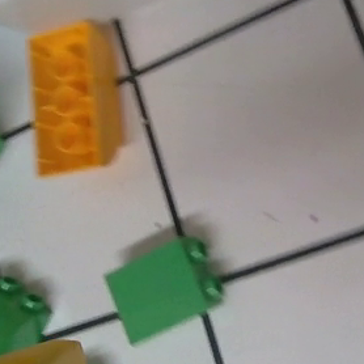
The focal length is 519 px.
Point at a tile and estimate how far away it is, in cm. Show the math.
Location: (269, 136)
Edge pixels: (236, 36), (311, 240)
Size in pixels = sqrt((311 - 236)**2 + (240 - 36)**2) = 217 px
Physical size ~ 9.2 cm
Distance from the camera = focal length * physical size / size in pixels = 519 * 9.2 / 217 = 22.0 cm
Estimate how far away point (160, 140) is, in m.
0.230
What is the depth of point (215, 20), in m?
0.226
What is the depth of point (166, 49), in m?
0.232
